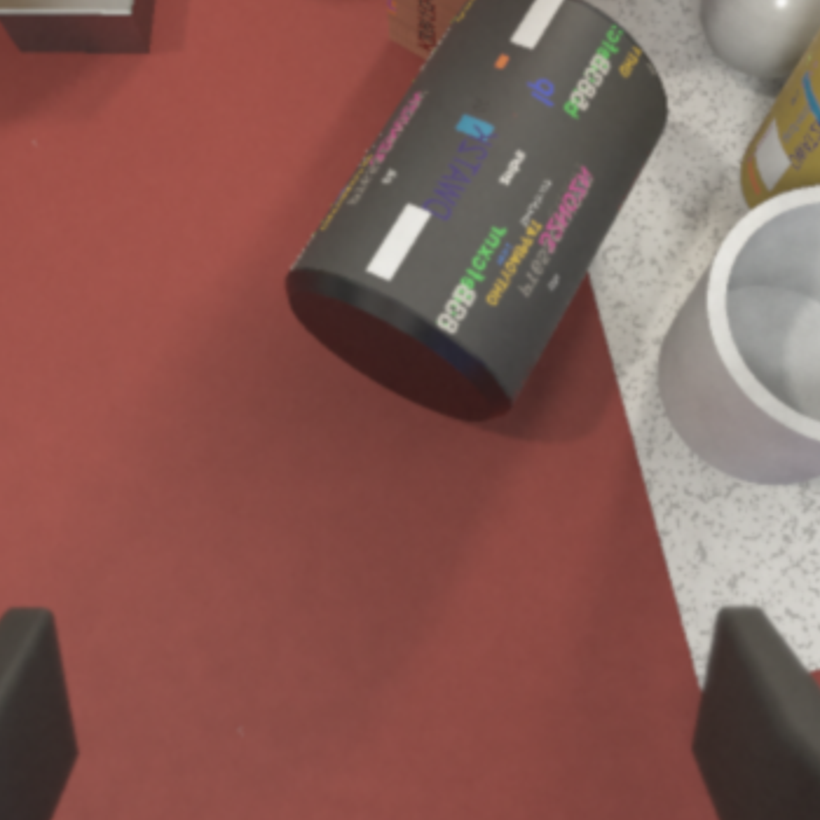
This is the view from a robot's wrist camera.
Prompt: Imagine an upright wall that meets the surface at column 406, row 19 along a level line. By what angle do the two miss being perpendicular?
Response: 90 deg.

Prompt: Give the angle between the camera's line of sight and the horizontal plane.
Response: 75 deg.

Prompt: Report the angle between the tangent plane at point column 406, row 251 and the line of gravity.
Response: 85 deg.

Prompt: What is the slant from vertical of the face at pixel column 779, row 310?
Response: 90 deg.

